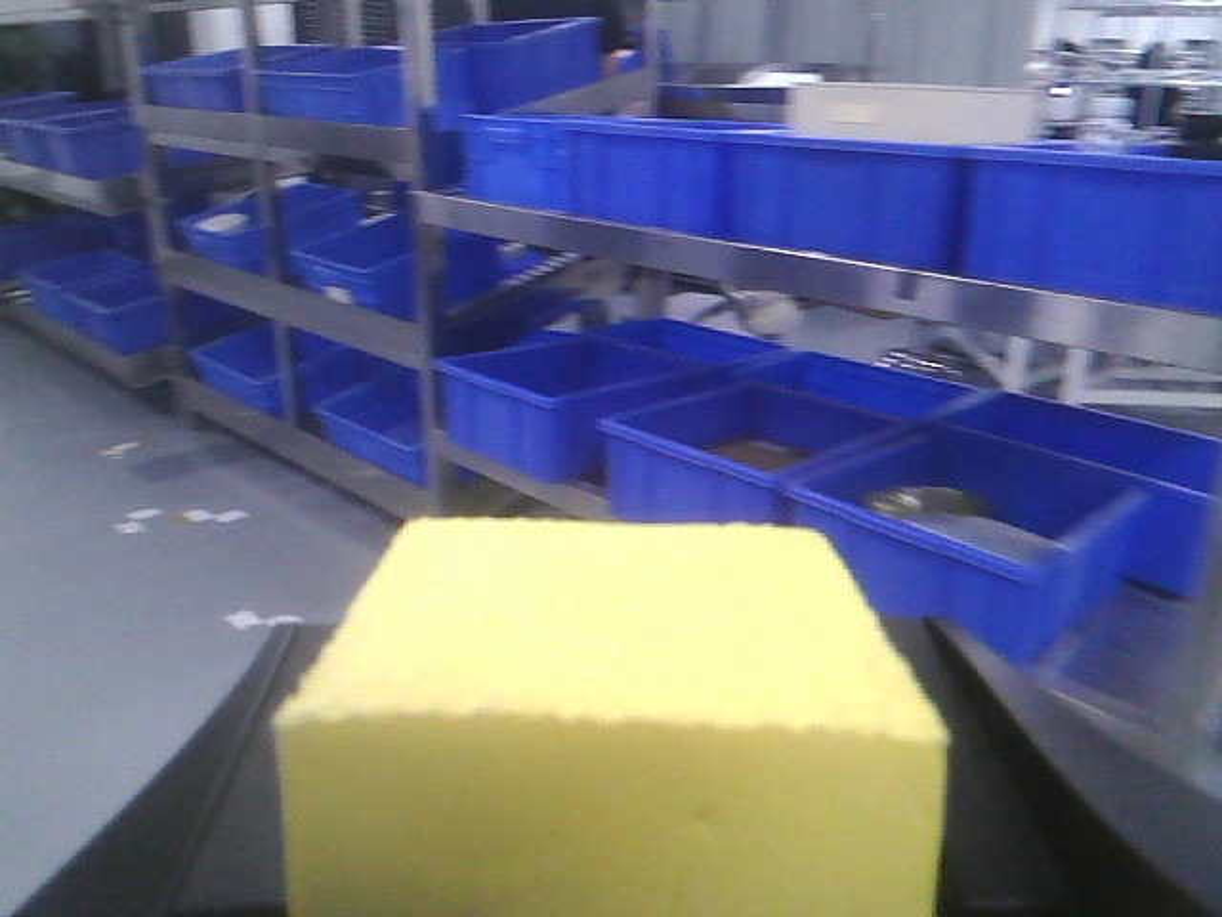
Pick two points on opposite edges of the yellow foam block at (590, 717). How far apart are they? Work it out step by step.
Actual size ≈ 5.2 cm
Opposite edges: (275, 717), (940, 717)
Size in pixels = 940 - 275 = 665 px
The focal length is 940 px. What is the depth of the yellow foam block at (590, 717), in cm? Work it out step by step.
Distance = focal length * actual size / size in pixels = 940 * 5.2 / 665 = 7.4 cm
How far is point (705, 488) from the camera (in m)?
1.441
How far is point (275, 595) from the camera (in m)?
2.016
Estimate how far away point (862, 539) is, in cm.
123.2
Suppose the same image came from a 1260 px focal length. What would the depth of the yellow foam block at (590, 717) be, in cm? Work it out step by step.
Distance = focal length * actual size / size in pixels = 1260 * 5.2 / 665 = 9.9 cm
